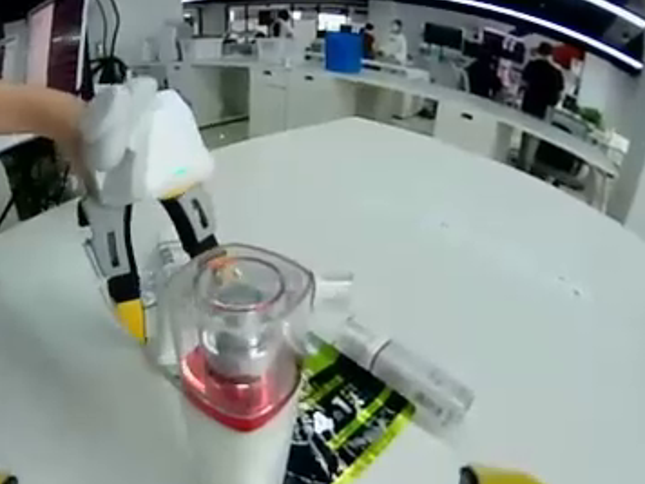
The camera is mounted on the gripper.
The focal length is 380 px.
Quick one: depth of the spot at pixel x=272, y=77, in cm? A rough figure will do.
272 centimetres or so.
I'd like the distance from the camera to the bottle at x=238, y=381. Measure in cm. A rough figure will do.
About 11 centimetres.
If I drew a straight line from the spot at pixel x=413, y=376 to the bottle at x=238, y=381, how long would it be, in cm? A rough figure will do.
Approximately 18 centimetres.
which one is more distant the spot at pixel x=413, y=376 or the spot at pixel x=381, y=479
It would be the spot at pixel x=413, y=376.
What's the z-distance of the spot at pixel x=267, y=397 from the camera, in cm? A rough figure will do.
It's about 12 centimetres away.
farther from camera: the spot at pixel x=394, y=174 or the spot at pixel x=169, y=4?
The spot at pixel x=169, y=4 is further.
What's the distance to the spot at pixel x=307, y=437 from the camera position, in cm? A rough figure will do.
Maybe 23 centimetres.
